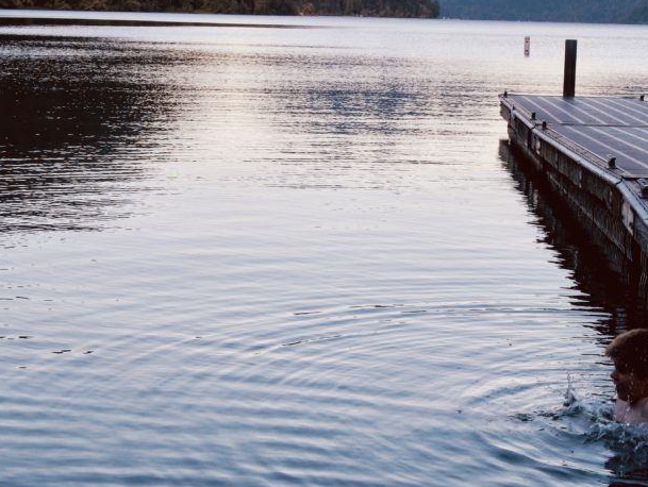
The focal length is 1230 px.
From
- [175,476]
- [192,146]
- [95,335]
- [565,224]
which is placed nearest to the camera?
[175,476]

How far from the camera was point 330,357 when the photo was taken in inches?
513

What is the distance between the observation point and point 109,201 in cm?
2367

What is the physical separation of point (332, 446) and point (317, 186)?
16623 mm

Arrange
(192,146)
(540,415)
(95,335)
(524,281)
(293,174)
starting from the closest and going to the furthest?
(540,415) → (95,335) → (524,281) → (293,174) → (192,146)

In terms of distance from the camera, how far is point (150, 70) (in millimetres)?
65869

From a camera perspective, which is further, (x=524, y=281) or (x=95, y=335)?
(x=524, y=281)

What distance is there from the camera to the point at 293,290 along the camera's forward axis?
16.2 m

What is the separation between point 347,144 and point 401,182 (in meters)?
7.96

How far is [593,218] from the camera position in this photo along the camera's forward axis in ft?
74.1

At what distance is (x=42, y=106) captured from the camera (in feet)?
141

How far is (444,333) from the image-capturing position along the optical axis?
14.3 meters

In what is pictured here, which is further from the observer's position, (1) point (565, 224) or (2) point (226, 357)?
(1) point (565, 224)

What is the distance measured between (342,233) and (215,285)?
5024mm

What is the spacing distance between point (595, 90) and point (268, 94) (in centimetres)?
1724

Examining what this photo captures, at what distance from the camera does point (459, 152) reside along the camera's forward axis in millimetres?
35081

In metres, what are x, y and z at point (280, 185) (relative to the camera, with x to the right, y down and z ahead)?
(-0.94, -1.25, 26.77)

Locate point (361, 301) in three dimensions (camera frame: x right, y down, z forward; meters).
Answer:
(0.48, 0.74, 15.76)

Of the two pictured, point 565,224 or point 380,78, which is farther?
point 380,78

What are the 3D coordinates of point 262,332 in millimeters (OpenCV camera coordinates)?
(-700, 1011, 14025)

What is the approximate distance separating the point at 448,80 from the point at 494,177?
4222 centimetres

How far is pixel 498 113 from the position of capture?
1935 inches

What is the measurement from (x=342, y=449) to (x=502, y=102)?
1261 inches
